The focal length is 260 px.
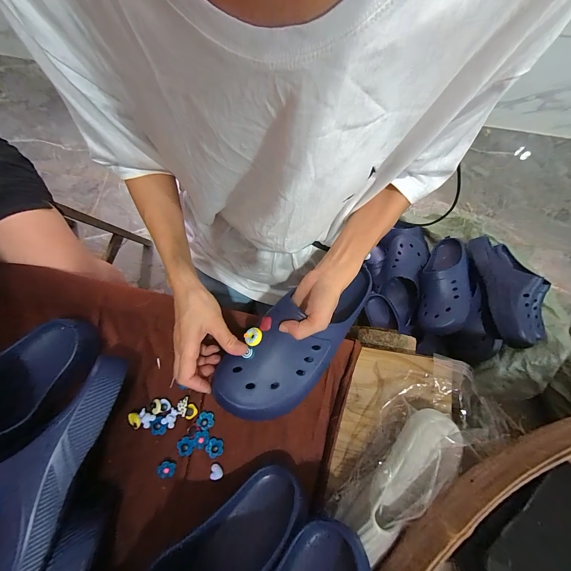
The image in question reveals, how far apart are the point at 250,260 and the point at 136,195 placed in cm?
20.0

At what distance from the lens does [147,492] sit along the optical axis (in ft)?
1.224

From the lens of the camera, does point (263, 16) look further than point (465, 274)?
No

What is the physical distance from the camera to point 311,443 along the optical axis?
388 millimetres

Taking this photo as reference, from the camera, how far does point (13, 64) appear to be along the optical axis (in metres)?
1.399

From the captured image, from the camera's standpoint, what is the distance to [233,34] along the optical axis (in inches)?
5.81

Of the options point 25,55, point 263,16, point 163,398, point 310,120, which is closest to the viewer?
point 263,16

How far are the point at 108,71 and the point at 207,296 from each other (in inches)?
9.03

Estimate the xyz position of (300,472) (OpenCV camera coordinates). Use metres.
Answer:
(0.023, 0.278, 0.379)

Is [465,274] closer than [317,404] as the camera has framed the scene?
No

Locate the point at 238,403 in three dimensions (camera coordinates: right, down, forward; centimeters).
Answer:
(-6.1, 15.2, 32.8)

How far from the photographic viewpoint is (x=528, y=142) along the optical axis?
1.485m

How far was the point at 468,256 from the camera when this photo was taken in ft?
2.340

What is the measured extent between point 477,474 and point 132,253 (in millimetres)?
1267

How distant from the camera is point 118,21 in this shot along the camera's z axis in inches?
6.76

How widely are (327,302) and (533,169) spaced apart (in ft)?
5.737

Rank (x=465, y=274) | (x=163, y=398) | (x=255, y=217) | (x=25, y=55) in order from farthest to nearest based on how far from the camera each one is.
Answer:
(x=25, y=55)
(x=465, y=274)
(x=163, y=398)
(x=255, y=217)

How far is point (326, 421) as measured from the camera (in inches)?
15.43

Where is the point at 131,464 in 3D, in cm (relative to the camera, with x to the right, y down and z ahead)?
(-22.9, 26.7, 37.9)

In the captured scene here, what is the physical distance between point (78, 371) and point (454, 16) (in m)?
0.541

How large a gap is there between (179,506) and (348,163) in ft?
1.606

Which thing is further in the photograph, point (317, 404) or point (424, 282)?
point (424, 282)

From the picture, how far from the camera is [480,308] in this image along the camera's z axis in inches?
27.62
